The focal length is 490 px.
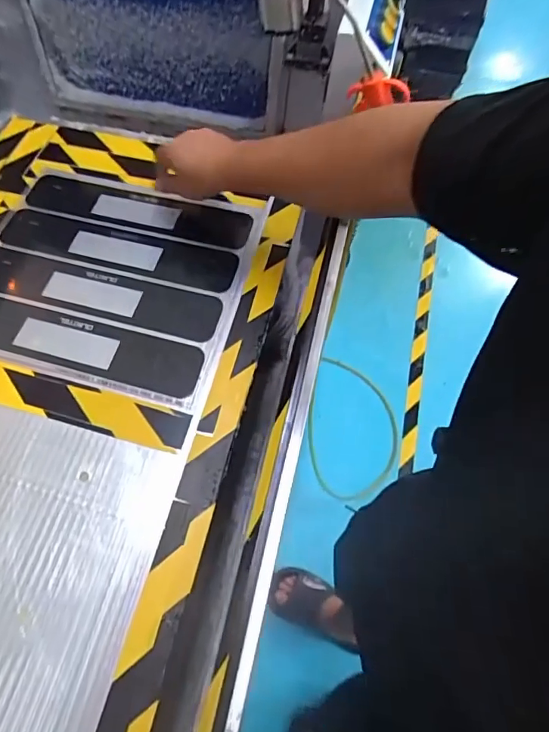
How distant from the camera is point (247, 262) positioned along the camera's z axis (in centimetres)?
60.0

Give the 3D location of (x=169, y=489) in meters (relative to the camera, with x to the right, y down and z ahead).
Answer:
(-0.104, 0.117, 0.473)

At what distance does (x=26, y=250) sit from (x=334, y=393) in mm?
1067

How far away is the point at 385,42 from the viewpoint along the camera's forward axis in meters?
0.66

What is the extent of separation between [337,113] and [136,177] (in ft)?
1.03

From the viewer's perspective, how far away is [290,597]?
3.934ft

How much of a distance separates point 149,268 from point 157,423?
0.675ft

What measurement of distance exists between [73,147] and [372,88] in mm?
435

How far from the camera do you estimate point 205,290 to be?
58.2 cm

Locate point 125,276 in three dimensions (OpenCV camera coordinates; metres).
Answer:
(-0.187, -0.112, 0.579)

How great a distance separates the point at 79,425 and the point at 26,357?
0.352 feet

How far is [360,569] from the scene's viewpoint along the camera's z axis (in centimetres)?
74.3

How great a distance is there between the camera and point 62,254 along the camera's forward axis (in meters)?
0.59

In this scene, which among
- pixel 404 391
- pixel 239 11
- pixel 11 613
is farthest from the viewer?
pixel 404 391

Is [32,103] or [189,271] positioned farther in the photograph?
[32,103]

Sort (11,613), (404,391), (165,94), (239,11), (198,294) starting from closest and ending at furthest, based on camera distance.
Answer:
1. (11,613)
2. (198,294)
3. (239,11)
4. (165,94)
5. (404,391)

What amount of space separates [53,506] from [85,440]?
68 mm

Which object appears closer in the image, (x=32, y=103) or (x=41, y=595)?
(x=41, y=595)

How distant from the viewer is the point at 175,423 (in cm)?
50.1

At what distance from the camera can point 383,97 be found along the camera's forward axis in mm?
533

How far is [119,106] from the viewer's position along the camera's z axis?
0.93m

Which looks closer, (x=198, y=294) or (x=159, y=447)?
(x=159, y=447)

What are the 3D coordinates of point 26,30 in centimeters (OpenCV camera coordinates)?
(-46.5, -63.1, 82.1)
